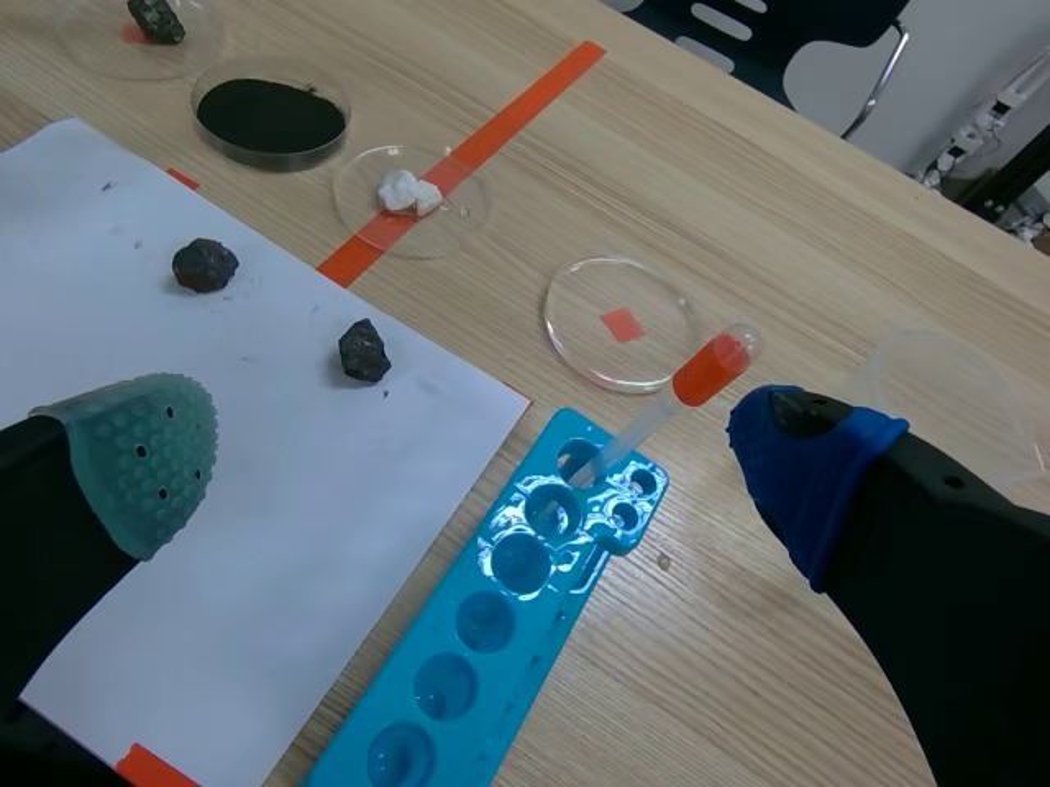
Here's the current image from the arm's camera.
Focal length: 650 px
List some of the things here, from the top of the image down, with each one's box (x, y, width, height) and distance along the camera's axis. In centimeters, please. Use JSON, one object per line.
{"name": "clear petri dish", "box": [56, 0, 169, 80], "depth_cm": 38.6}
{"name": "clear petri dish", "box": [190, 56, 161, 116], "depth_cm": 37.0}
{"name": "black powder", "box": [197, 79, 151, 75], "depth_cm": 37.9}
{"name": "white paper sheet", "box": [0, 121, 527, 666], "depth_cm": 29.6}
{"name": "clear petri dish", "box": [333, 144, 159, 115], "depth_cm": 38.7}
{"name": "white chunk", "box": [377, 171, 41, 44], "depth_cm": 36.4}
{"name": "white chunk", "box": [415, 180, 28, 38], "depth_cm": 37.1}
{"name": "black rock", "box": [172, 239, 68, 54], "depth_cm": 30.3}
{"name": "clear petri dish", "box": [543, 256, 161, 138], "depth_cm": 37.2}
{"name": "black rock", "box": [338, 318, 54, 66], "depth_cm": 30.2}
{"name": "plastic pipette", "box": [569, 323, 194, 164], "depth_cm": 16.6}
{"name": "clear petri dish", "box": [840, 330, 203, 160], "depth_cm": 41.3}
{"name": "blue test tube rack", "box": [305, 410, 364, 377], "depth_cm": 19.1}

